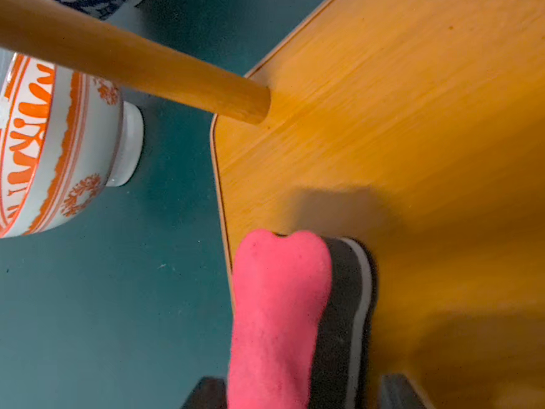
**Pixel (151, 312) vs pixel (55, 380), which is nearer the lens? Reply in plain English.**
That's pixel (151, 312).

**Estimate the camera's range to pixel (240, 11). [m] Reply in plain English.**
Roughly 0.20 metres.

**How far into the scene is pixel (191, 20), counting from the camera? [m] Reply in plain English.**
Approximately 0.23 metres.

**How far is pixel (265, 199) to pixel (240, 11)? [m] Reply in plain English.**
They're about 0.10 metres apart.

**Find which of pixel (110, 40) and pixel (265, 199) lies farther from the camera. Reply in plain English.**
It would be pixel (265, 199).

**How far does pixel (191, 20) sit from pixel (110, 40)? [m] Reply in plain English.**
Estimated: 0.14 metres.

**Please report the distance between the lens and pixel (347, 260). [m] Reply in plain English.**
Roughly 0.11 metres from the viewpoint.

